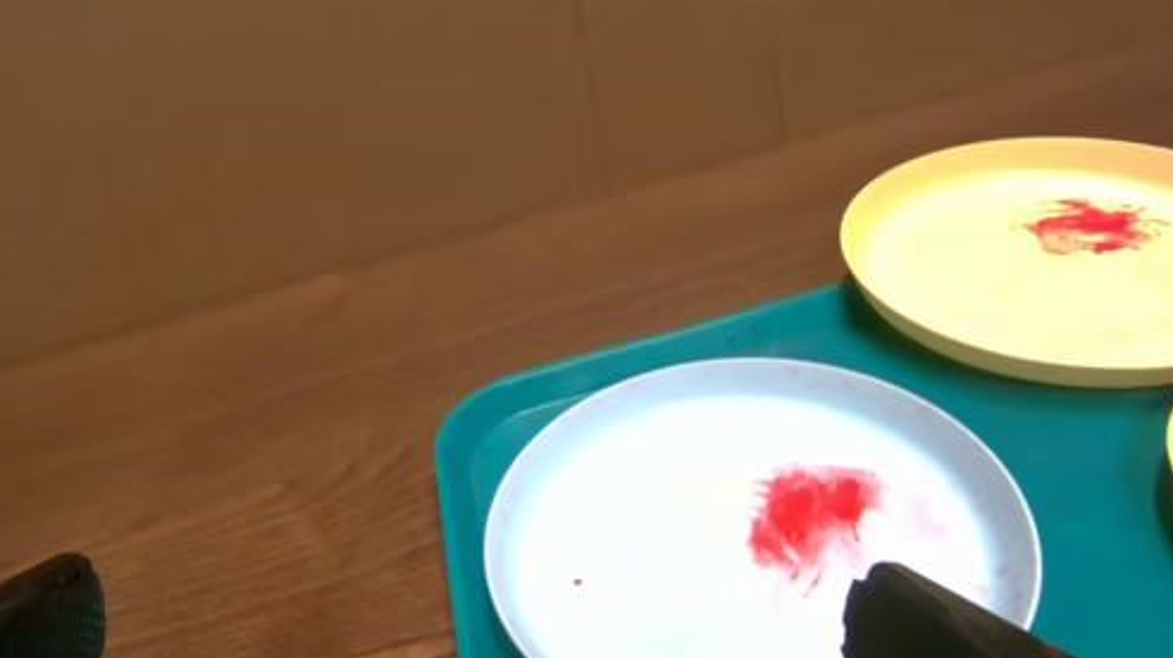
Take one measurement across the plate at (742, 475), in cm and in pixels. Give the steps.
Real size ≈ 18.3 cm
Opposite edges: (485, 554), (1038, 554)
Size in pixels = 1038 - 485 = 553 px
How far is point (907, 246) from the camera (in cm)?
40.7
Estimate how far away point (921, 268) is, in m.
0.39
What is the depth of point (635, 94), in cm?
59.5
